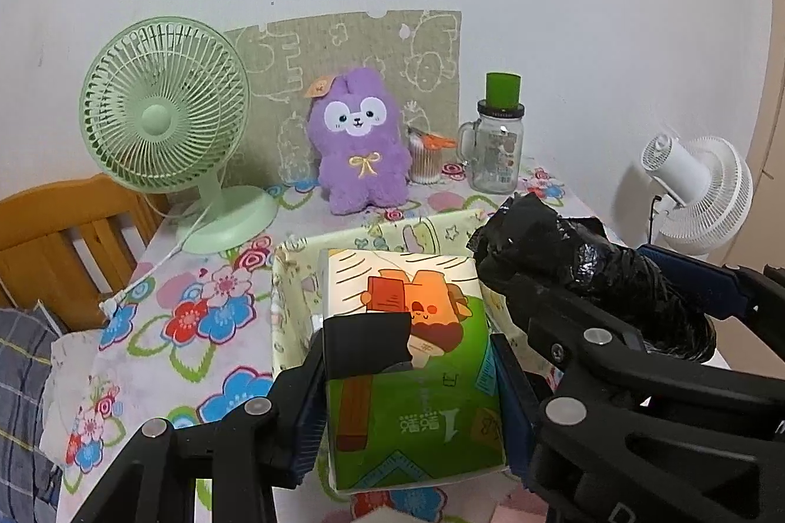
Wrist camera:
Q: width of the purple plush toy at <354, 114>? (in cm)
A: 12.1
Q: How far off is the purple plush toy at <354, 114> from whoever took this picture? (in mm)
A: 490
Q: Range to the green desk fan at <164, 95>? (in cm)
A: 29.0
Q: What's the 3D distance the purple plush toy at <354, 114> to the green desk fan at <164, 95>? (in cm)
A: 26.8
